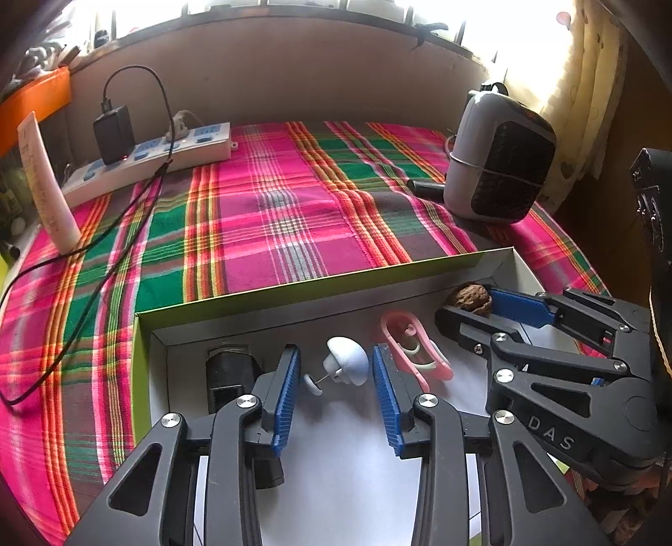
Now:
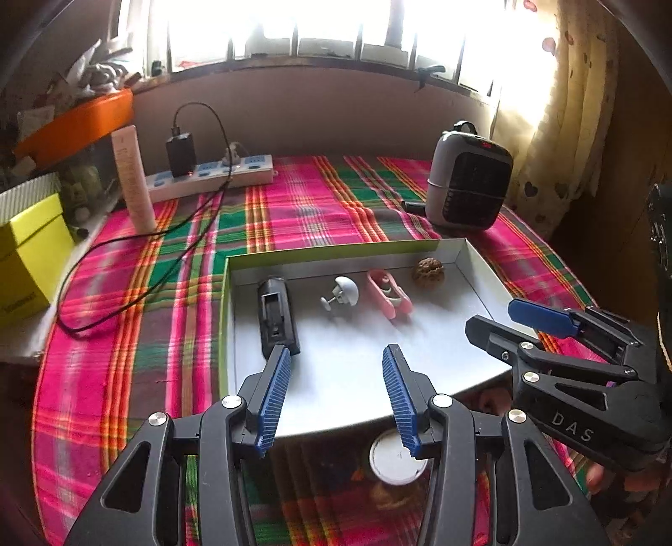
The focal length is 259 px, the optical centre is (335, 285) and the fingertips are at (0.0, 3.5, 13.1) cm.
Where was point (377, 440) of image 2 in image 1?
out of view
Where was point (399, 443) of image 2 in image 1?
out of view
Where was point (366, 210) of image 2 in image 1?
[361, 195]
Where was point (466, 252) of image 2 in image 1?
[512, 266]
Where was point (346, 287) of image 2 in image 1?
[348, 364]
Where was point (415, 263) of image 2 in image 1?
[447, 289]
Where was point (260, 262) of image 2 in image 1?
[202, 314]
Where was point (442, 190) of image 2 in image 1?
[474, 171]
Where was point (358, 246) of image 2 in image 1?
[363, 274]
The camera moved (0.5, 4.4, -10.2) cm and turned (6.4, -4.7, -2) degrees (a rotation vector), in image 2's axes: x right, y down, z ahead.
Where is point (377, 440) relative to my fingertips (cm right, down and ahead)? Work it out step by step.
Same point in image 1: out of view, so can't triangulate
Depth by eye ≈ 12.3 cm
Right of the camera ≈ 2.3 cm
Down from the camera ≈ 8.5 cm
Offset = (right, down, depth) - fingertips = (2.3, 8.5, 12.3) - (0.0, 3.5, 13.1) = (2.3, 5.0, -0.8) cm
Between the fingers? no
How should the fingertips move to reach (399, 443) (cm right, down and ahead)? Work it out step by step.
Same point in image 1: out of view, so can't triangulate
Depth by eye ≈ 12.1 cm
Right of the camera ≈ 3.5 cm
Down from the camera ≈ 8.7 cm
Offset = (right, down, depth) - fingertips = (3.5, 8.7, 12.1) - (0.0, 3.5, 13.1) = (3.5, 5.2, -1.0) cm
Between the fingers? no
